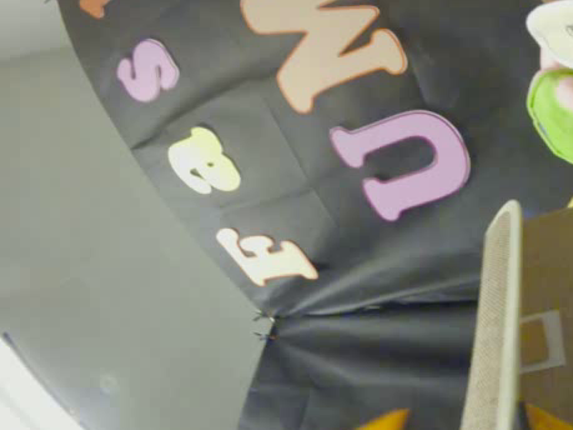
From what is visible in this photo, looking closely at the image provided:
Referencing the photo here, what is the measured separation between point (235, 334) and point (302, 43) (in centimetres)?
125.8

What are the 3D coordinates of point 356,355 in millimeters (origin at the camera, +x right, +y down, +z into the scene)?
(194, 498, 1201)

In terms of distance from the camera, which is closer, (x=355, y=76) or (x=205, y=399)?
(x=355, y=76)

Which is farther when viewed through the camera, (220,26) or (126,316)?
(126,316)

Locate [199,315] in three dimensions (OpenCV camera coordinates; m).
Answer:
(-0.372, 0.426, 1.572)

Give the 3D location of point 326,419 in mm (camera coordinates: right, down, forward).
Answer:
(66, 682, 1086)

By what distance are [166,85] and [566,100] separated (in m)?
1.138

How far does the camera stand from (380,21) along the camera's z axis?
2.615 feet

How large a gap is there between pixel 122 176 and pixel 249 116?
70.8 cm

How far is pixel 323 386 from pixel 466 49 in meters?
1.144

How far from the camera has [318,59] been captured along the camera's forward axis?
0.920 m

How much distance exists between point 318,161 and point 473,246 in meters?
0.503

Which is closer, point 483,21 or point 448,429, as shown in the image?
point 483,21

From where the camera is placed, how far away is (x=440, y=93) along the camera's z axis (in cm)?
82.9

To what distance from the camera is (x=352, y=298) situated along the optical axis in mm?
1401

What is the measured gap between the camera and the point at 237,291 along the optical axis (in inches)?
67.69

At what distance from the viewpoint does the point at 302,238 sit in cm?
131.9

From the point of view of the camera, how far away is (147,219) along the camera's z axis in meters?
1.569

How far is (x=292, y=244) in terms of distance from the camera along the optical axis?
1359 millimetres

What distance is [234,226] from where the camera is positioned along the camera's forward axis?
1446mm

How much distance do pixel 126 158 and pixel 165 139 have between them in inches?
10.48

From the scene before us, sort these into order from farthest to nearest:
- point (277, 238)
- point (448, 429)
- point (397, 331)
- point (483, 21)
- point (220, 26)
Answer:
point (277, 238) → point (397, 331) → point (220, 26) → point (448, 429) → point (483, 21)

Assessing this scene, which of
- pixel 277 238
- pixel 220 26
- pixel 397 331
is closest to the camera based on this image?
pixel 220 26
